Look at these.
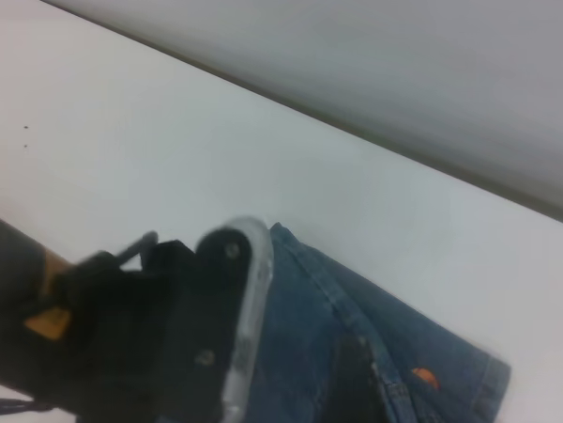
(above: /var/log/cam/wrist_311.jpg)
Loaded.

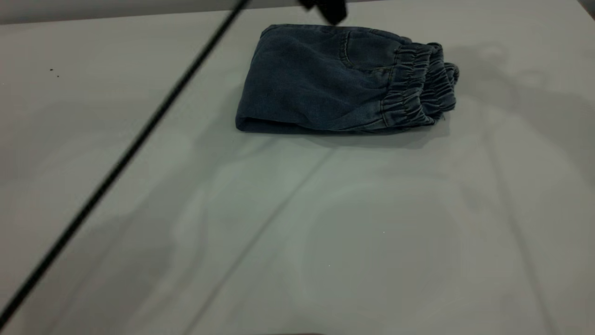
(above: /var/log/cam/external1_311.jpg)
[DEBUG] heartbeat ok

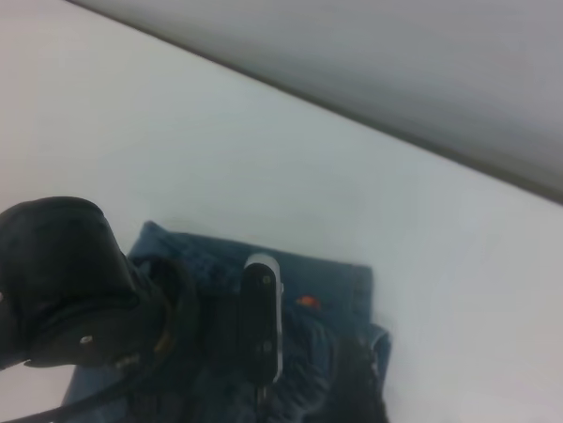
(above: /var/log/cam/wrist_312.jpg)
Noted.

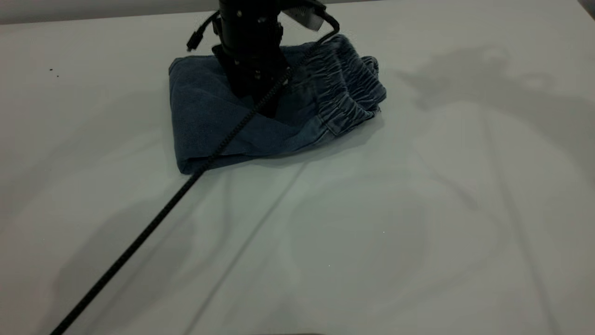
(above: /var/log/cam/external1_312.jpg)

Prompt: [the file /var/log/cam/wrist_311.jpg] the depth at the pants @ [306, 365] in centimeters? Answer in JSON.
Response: {"value_cm": 46.7}

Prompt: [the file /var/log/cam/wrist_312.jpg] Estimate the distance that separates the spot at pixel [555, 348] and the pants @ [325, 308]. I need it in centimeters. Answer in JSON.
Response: {"value_cm": 18.2}

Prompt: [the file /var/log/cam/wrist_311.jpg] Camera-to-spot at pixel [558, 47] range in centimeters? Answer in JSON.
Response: {"value_cm": 41.9}

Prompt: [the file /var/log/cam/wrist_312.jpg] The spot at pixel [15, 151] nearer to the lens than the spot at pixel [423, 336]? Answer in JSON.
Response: {"value": false}

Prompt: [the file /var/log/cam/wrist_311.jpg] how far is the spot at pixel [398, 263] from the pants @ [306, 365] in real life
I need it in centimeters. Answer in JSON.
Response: {"value_cm": 11.7}

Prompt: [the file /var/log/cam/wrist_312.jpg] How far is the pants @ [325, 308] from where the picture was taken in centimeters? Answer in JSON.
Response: {"value_cm": 49.7}

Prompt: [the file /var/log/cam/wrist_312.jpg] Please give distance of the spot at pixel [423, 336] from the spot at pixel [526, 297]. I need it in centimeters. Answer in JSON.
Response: {"value_cm": 8.9}

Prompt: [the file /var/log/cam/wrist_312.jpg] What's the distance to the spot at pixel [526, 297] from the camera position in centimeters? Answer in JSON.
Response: {"value_cm": 47.1}

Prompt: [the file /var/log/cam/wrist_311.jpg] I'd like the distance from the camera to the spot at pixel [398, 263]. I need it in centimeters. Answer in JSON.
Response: {"value_cm": 49.5}

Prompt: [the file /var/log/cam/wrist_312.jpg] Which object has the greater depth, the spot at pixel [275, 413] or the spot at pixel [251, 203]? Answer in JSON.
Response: {"value": "spot at pixel [251, 203]"}

